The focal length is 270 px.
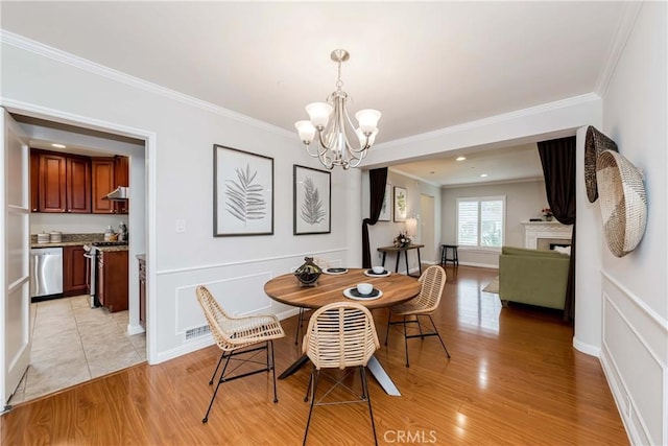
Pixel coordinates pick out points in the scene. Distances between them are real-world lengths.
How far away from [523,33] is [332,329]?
2.18 metres

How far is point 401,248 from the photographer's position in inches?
228

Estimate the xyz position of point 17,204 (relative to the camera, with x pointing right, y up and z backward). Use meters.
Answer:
(-2.40, 0.14, -2.07)

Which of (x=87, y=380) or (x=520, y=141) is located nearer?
(x=87, y=380)

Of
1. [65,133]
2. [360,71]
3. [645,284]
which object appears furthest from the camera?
[65,133]

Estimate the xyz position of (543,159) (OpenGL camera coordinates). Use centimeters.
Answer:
(252, 77, -331)

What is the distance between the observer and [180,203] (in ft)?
8.56

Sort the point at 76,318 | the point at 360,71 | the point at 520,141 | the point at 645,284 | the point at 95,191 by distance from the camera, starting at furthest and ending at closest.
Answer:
1. the point at 95,191
2. the point at 76,318
3. the point at 520,141
4. the point at 360,71
5. the point at 645,284

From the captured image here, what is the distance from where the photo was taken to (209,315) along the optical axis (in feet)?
5.96

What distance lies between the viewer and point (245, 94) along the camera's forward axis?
2576mm

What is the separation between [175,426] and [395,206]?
209 inches

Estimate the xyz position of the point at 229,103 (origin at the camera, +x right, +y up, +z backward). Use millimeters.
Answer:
(-1066, 1209, -2785)

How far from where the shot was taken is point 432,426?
171 centimetres

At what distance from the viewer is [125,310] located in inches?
155

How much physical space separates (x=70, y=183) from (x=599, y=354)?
7.74 metres

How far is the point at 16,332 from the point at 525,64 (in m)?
4.36

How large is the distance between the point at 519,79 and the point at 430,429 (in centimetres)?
271

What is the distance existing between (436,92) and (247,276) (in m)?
2.73

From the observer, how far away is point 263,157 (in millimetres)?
3283

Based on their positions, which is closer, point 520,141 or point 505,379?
point 505,379

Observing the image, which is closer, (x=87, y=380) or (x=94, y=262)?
(x=87, y=380)

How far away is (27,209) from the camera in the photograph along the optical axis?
7.50 ft

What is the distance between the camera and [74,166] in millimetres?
4902
